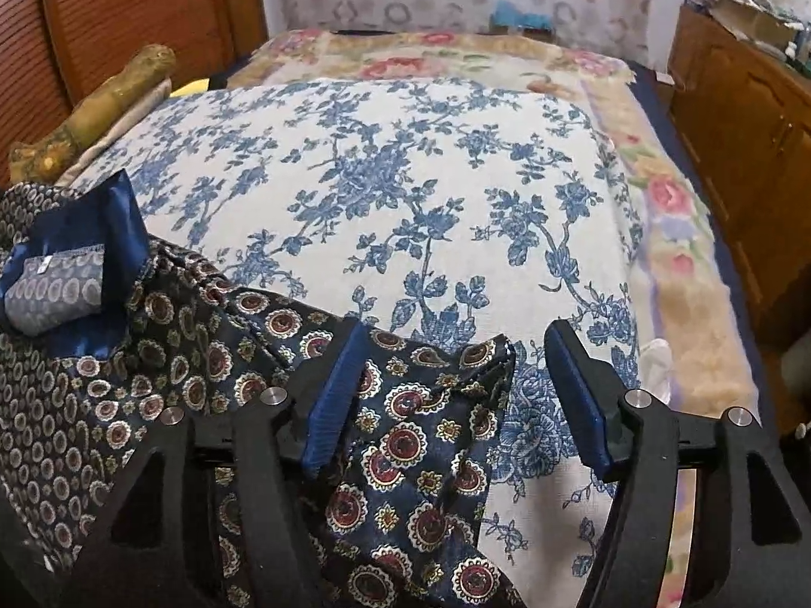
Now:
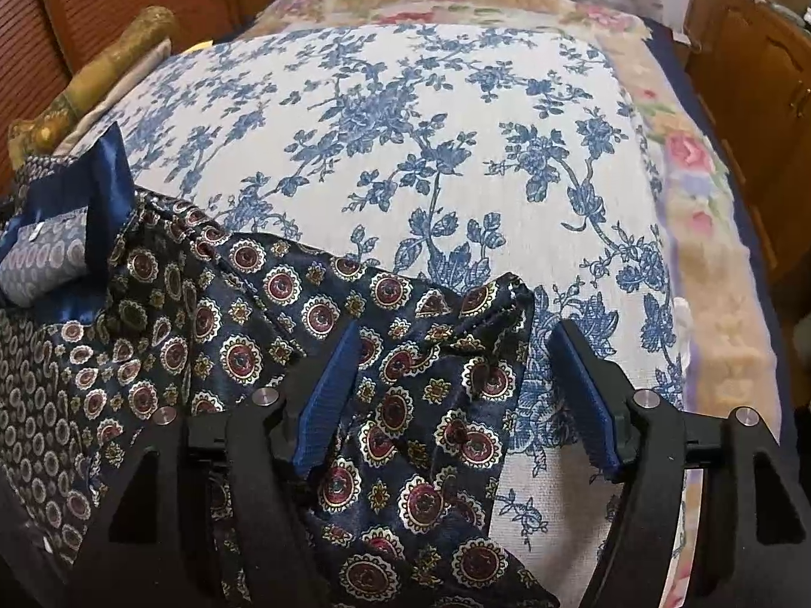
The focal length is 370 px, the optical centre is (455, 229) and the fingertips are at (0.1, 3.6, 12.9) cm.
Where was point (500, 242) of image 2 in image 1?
[485, 303]
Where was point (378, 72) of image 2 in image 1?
[373, 134]
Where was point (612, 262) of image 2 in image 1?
[583, 319]
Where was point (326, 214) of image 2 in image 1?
[329, 274]
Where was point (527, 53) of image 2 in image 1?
[512, 116]
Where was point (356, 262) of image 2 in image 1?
[357, 319]
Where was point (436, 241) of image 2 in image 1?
[428, 301]
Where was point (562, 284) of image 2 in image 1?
[538, 339]
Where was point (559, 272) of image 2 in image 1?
[536, 329]
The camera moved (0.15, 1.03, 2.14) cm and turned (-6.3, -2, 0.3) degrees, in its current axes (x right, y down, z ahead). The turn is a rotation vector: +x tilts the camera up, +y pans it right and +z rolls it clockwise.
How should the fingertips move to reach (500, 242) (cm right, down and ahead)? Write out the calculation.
Same point in image 1: (485, 303)
Lens distortion: too large to triangulate
Depth ~ 15.1 cm
Right of the camera = (x - centre x) * depth / focal length = (500 - 455) * 15.1 / 370 = 1.8 cm
Down from the camera = (y - centre y) * depth / focal length = (242 - 229) * 15.1 / 370 = 0.5 cm
Offset = (right, down, depth) - fingertips = (1.8, 0.5, 15.1) - (0.1, 3.6, 12.9) = (1.7, -3.1, 2.2) cm
Between the fingers? no
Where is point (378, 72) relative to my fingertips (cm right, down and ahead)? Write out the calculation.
Same point in image 1: (373, 134)
Lens distortion: too large to triangulate
Depth ~ 24.7 cm
Right of the camera ~ -5.6 cm
Down from the camera ~ -11.4 cm
Offset = (right, down, depth) - fingertips = (-5.6, -11.4, 24.7) - (0.1, 3.6, 12.9) = (-5.7, -15.0, 11.8) cm
Between the fingers? no
